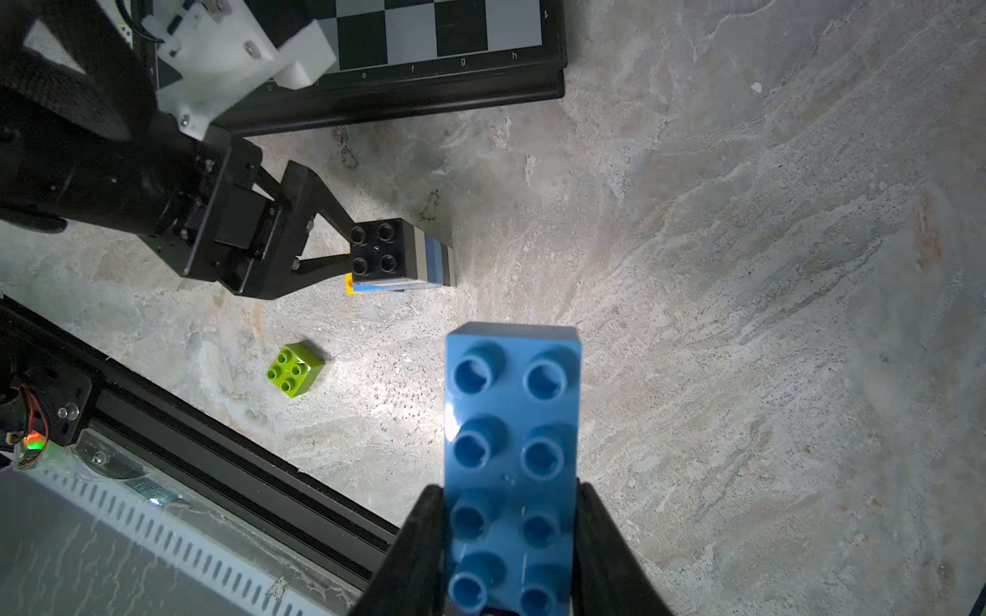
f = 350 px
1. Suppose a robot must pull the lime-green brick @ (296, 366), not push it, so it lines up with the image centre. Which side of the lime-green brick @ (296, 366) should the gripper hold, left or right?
right
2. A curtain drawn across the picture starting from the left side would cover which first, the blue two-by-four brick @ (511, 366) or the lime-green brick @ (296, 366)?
the lime-green brick
